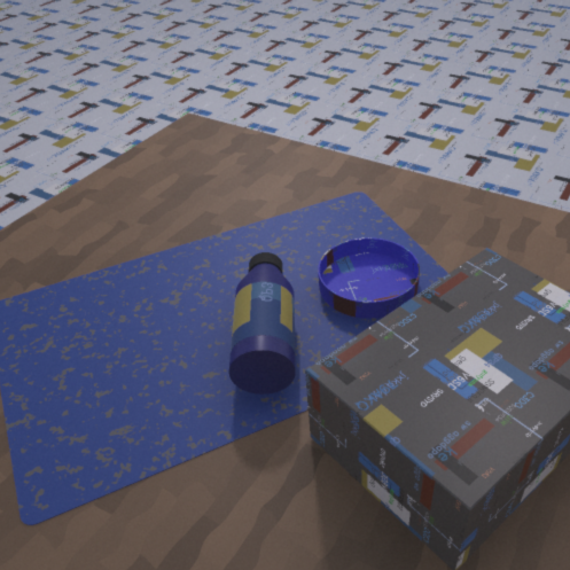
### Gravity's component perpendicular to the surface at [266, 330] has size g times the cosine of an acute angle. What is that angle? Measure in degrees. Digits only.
12

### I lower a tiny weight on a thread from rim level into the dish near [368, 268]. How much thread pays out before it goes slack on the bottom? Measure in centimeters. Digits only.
1.7

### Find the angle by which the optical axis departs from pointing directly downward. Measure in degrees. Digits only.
50

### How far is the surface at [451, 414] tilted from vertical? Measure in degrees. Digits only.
90

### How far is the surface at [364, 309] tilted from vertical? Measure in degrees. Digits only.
1

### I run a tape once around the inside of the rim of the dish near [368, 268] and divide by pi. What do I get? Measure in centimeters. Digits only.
8.8

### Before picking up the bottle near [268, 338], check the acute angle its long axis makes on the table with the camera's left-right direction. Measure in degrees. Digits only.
90

